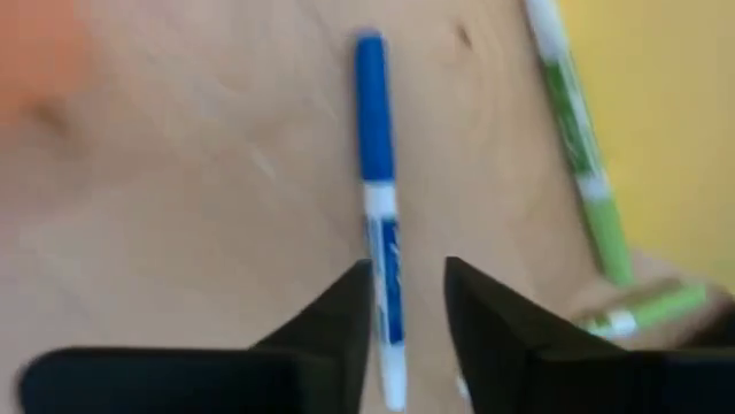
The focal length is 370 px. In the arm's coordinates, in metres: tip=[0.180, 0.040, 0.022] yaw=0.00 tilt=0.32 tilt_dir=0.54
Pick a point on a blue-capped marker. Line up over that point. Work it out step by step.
Blue-capped marker: at (373, 173)
Going straight down, the gripper lands at: (380, 248)
Error right in the image ≈ -0.002 m
Error up in the image ≈ 0.026 m
Image right, in the arm's axes = (cos(yaw), sin(yaw)) = (cos(0.00), sin(0.00)) = (1.000, 0.000)
Image up, in the arm's axes = (-sin(yaw), cos(yaw)) = (0.000, 1.000)
Move = error right · image right + error up · image up = -0.002 · (1.000, 0.000) + 0.026 · (0.000, 1.000) = (-0.002, 0.026) m
New position = tip + move = (0.180, 0.040) + (-0.002, 0.026) = (0.178, 0.066) m
Distance to move = √((-0.002)² + 0.026²) = 0.026 m
Lined up to begin with (within 0.02 m)? 0.026 ≥ 0.02, so no
